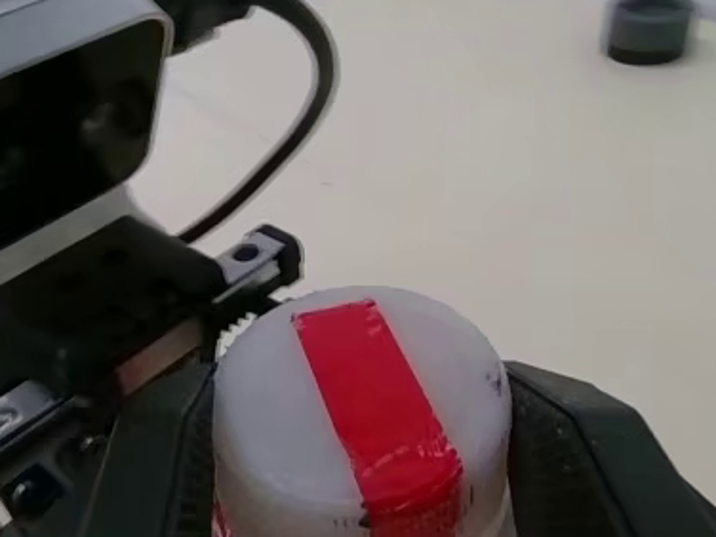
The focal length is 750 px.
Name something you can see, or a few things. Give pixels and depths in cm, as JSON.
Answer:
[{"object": "cap", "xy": [357, 425], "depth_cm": 8.7}]

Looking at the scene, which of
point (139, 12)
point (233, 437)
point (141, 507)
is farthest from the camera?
point (139, 12)

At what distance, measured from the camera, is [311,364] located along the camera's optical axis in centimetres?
9.4

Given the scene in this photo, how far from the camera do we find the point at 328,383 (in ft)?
0.30

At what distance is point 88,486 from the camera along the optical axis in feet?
0.22

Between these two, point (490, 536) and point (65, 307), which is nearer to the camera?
point (490, 536)

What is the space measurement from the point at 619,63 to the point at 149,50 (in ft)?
1.82

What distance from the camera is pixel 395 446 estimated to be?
0.278 feet

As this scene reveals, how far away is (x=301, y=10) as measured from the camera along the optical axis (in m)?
0.17

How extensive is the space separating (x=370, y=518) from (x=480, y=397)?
0.02 metres

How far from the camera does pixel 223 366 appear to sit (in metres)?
0.10

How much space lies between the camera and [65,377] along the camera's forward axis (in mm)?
130

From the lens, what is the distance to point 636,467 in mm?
72

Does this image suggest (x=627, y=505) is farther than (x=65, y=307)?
No

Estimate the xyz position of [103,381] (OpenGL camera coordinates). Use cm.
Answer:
(-4.6, -2.0, -13.2)

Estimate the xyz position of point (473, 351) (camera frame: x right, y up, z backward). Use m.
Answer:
(0.014, -0.010, -0.096)

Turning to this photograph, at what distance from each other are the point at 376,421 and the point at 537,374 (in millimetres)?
21

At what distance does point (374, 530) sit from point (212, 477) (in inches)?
0.77
